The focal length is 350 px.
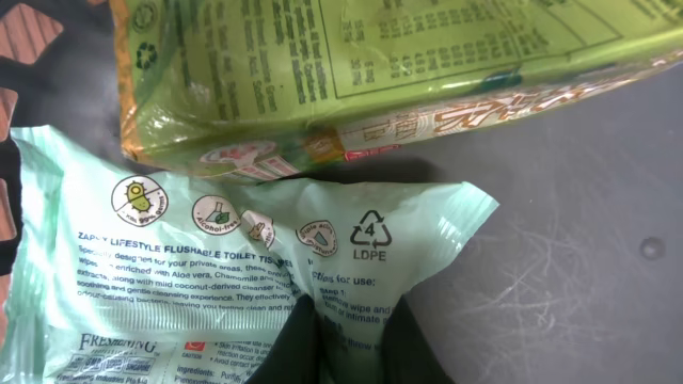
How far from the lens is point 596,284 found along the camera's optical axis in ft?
0.336

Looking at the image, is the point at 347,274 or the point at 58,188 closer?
the point at 347,274

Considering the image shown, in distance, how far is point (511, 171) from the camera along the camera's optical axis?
0.342 feet

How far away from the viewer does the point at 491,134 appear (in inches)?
4.14

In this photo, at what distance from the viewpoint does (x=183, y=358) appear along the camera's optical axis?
0.107 meters

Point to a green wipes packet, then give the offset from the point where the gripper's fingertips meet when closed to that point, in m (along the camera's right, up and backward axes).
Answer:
(203,266), offset (-0.042, 0.011, -0.012)

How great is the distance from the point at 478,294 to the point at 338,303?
4.9 centimetres

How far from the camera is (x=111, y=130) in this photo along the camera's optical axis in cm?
11.9

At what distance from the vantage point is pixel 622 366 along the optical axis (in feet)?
0.333

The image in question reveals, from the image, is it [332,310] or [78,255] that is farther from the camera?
[78,255]

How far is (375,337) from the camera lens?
0.076 m

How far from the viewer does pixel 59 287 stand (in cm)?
11.2

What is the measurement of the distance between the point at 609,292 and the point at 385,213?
7.3 cm

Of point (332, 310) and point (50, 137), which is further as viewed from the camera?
point (50, 137)

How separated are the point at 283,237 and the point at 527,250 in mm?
74

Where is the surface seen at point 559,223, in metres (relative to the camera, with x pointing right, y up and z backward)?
(0.065, -0.009, -0.103)

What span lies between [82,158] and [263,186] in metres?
0.062

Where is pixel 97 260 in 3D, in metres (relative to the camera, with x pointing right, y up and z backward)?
(-0.079, -0.022, -0.110)
